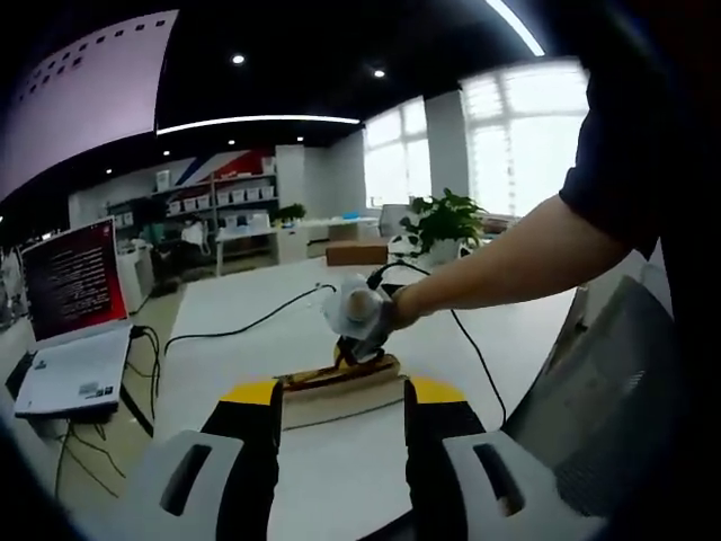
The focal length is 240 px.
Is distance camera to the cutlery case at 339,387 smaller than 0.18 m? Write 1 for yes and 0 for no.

0

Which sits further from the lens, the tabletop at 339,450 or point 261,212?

Depth comparison of point 261,212 and the tabletop at 339,450: the farther is point 261,212.

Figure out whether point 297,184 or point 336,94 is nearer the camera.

Between point 336,94 and point 297,184, the one closer to the camera is point 336,94.

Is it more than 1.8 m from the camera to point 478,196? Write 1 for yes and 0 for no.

1

